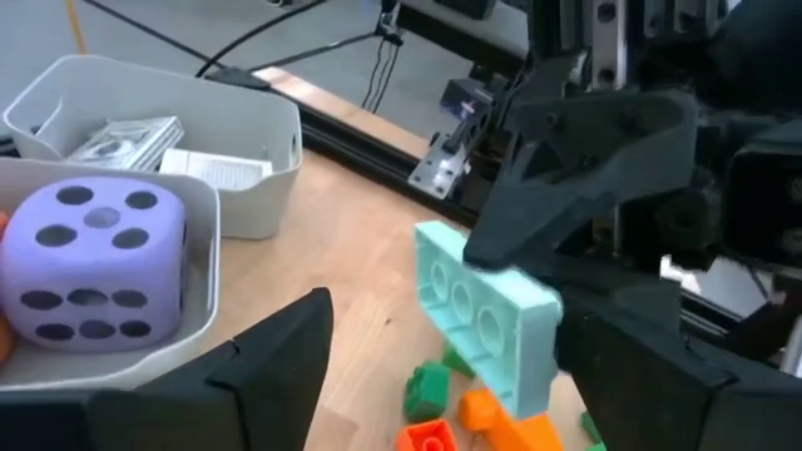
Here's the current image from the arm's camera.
Prompt: Looking through the back of a transparency of this image, is the purple dice near (95, 232) on the left or right of the green brick near (427, 383)? Format: JSON
Response: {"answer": "right"}

Prompt: When pixel columns are numbered from the right, which object has the smaller column index, the purple dice near (95, 232) or the green brick near (427, 383)? Format: JSON
Response: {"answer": "the green brick"}

